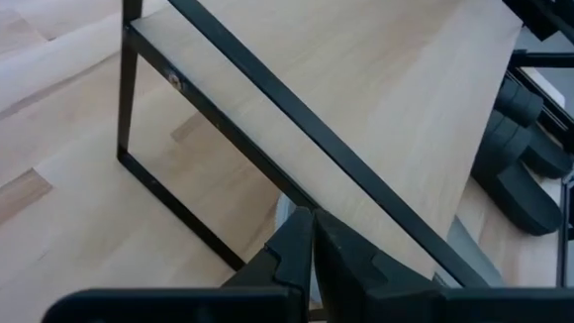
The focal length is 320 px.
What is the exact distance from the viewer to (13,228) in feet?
0.719

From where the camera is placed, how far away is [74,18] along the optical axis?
0.984 ft

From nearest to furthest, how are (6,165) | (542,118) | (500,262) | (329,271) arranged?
1. (329,271)
2. (6,165)
3. (500,262)
4. (542,118)

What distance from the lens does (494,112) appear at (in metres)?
0.449

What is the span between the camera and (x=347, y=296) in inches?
2.63

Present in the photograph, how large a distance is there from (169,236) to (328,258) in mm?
213

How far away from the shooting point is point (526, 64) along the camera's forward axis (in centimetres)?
60.0

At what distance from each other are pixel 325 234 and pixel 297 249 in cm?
1.3

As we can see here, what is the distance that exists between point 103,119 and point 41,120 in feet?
0.147

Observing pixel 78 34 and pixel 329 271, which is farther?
pixel 78 34

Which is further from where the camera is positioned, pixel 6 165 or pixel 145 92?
pixel 145 92

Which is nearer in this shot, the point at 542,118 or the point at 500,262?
the point at 500,262

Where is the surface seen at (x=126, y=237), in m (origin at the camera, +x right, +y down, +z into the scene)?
(-0.126, 0.059, 0.247)

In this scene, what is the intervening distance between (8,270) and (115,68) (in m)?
0.185

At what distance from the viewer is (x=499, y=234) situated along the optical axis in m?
0.420

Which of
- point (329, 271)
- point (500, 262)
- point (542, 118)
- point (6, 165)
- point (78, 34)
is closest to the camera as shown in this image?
point (329, 271)

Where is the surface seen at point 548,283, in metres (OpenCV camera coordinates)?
(0.345, 0.161, 0.421)

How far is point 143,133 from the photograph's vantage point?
0.285m

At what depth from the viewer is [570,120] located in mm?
607

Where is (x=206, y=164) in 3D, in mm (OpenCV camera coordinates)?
(-75, 3, 296)

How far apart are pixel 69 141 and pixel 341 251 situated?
0.877 feet

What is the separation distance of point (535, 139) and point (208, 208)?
0.525 metres

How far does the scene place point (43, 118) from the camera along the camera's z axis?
0.256 metres
